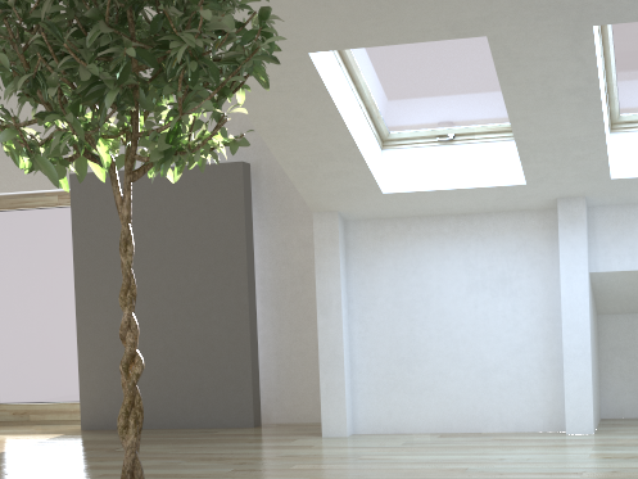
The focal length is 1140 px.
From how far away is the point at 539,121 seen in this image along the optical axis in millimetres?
7253

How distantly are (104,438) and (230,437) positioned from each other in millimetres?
1090

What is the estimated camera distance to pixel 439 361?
8.58 meters

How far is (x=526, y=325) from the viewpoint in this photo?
8404 millimetres

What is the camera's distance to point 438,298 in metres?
8.60

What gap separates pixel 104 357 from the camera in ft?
32.7

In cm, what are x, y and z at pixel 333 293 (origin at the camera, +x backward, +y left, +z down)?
(-868, -11, 41)

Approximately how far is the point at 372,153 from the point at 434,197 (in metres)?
0.60

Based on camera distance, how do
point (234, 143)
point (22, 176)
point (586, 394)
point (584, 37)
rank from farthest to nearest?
point (22, 176)
point (586, 394)
point (584, 37)
point (234, 143)

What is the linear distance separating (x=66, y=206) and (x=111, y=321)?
1.36m

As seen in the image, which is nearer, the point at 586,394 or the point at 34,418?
the point at 586,394

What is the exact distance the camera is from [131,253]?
2.63m

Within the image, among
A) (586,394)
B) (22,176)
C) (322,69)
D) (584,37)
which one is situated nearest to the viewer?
(584,37)

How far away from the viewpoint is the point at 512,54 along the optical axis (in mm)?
6596

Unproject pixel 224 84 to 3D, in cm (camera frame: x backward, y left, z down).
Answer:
(-247, 20, -33)

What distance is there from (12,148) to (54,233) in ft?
27.4

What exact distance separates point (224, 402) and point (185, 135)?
7296 millimetres

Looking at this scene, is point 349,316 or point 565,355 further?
point 349,316

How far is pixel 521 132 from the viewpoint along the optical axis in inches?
292

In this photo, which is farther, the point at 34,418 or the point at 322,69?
the point at 34,418

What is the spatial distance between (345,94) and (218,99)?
16.0 ft

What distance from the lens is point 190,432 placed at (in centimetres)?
945

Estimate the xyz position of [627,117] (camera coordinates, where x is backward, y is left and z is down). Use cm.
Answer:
(-785, -213, -84)
